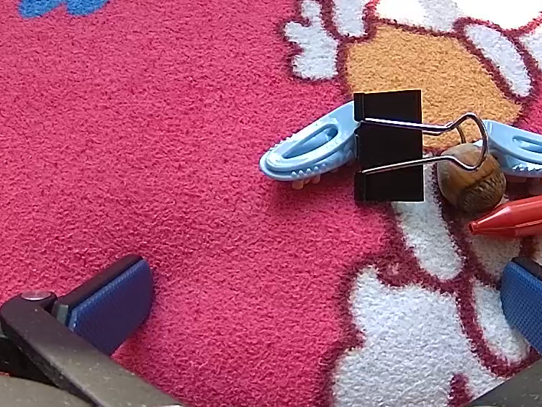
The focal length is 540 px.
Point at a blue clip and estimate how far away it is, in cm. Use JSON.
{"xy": [323, 145], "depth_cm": 16.3}
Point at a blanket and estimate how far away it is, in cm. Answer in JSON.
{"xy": [15, 81], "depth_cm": 18.9}
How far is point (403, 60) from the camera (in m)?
0.202
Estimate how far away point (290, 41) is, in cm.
20.8
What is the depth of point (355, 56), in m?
0.203
